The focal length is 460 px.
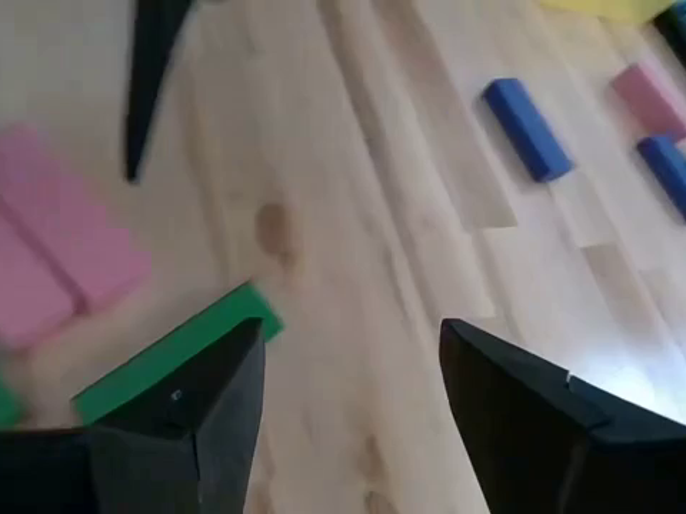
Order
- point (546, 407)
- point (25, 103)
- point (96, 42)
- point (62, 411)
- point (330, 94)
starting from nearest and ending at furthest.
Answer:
point (546, 407), point (62, 411), point (25, 103), point (96, 42), point (330, 94)

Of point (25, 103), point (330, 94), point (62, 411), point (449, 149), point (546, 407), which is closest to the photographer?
point (546, 407)

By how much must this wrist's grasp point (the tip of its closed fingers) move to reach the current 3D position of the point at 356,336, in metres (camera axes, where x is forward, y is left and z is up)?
(0.097, 0.000, -0.017)

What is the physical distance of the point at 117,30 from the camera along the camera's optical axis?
8.90 inches

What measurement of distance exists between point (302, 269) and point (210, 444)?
148 mm

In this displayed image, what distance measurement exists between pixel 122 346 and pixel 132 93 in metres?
0.090

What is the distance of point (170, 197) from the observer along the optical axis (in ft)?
0.653

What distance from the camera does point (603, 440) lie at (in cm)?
5.8

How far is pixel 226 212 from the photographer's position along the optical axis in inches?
8.14

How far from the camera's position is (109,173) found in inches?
7.59

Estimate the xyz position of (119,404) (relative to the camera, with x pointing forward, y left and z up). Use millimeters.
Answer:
(146, 72, -48)

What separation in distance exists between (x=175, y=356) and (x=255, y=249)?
6.2 cm

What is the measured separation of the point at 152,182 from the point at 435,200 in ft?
0.489

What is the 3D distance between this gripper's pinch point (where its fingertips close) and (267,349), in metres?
0.088

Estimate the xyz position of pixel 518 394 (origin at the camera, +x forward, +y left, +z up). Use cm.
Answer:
(7.6, -2.8, -2.2)

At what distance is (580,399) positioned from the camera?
0.070 meters

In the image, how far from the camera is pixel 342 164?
0.807 feet

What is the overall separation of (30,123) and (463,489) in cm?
23.8

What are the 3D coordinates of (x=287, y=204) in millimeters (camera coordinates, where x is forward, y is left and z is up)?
(221, 26, 25)

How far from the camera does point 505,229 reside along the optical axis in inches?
10.84

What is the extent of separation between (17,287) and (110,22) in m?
0.152

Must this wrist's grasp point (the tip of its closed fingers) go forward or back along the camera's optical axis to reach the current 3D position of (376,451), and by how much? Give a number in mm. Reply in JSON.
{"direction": "forward", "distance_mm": 78}

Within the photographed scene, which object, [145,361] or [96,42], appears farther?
[96,42]

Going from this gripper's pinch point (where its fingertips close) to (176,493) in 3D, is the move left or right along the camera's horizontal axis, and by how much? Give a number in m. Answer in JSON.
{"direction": "left", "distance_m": 0.025}

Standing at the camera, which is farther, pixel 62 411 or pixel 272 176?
pixel 272 176

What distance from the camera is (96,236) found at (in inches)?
6.48

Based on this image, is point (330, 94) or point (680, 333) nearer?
point (330, 94)
